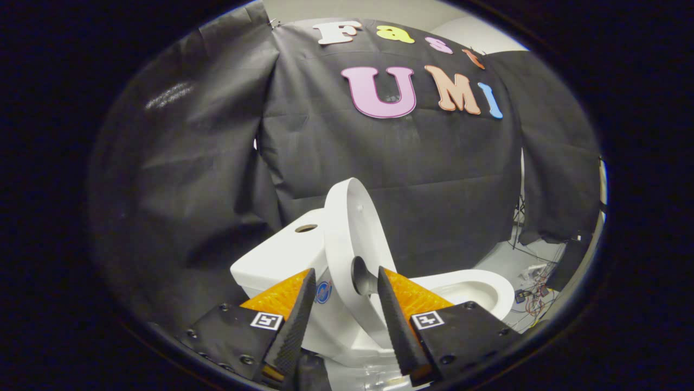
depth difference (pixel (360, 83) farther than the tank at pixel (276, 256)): 36.0 centimeters
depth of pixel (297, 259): 21.1 centimeters
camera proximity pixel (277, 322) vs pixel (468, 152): pixel (277, 322)
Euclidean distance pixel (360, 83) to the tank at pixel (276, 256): 75.9 centimeters
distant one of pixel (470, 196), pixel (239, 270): pixel (470, 196)
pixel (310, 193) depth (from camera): 65.7 centimeters
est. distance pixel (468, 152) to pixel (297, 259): 89.5 centimeters
